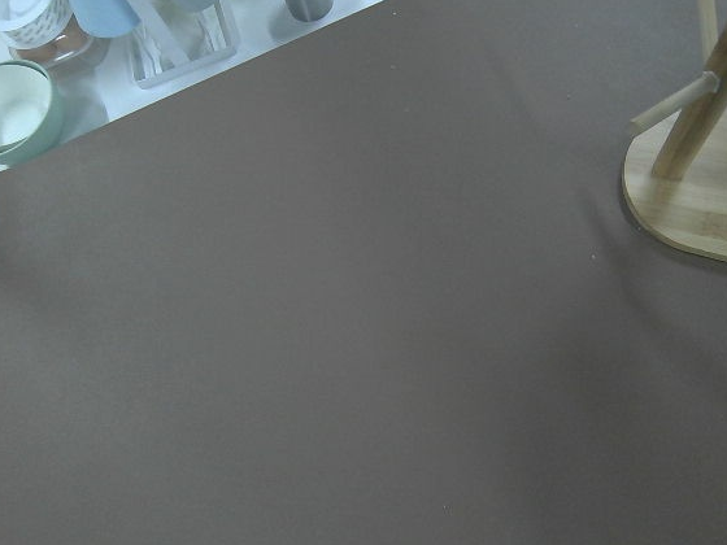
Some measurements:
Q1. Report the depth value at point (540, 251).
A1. 48.6 cm.

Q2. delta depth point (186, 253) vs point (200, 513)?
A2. 7.7 cm.

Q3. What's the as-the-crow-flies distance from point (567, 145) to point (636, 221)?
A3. 8.7 cm.

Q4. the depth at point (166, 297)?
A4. 54.0 cm.

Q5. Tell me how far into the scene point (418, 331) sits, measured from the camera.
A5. 48.5 cm.

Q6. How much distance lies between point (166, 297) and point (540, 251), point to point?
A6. 32.5 cm.

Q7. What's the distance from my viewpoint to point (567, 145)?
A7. 51.1 cm.

